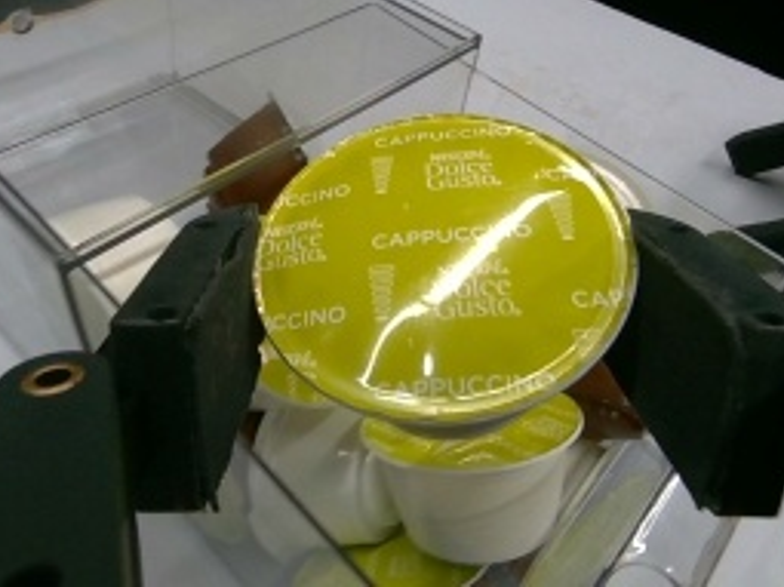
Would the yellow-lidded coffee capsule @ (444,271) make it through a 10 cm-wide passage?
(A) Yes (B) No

A

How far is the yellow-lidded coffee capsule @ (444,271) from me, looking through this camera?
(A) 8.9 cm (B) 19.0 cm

A

